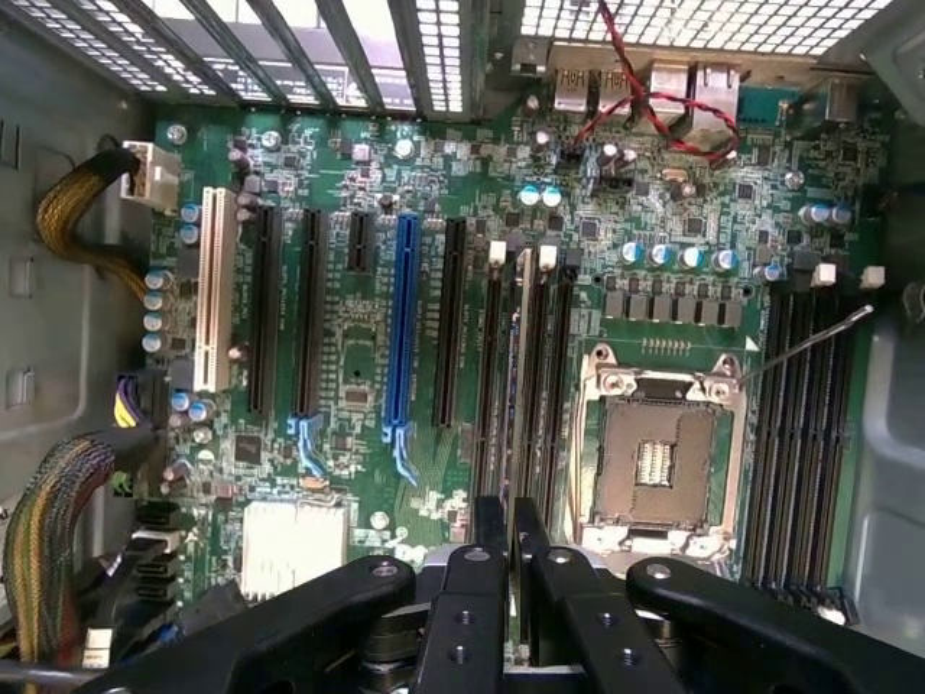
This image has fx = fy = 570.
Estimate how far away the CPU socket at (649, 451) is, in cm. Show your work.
Actual size ≈ 6.5 cm
Edges: (598, 448), (741, 459)
Size in pixels = √((741 − 598)² + (459 − 448)²) = 143 px
Depth = focal length × actual size ÷ size in pixels = 570 × 6.5 ÷ 143 = 25.9 cm
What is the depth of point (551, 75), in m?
0.23
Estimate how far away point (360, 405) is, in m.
0.26
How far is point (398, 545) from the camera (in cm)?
25.9
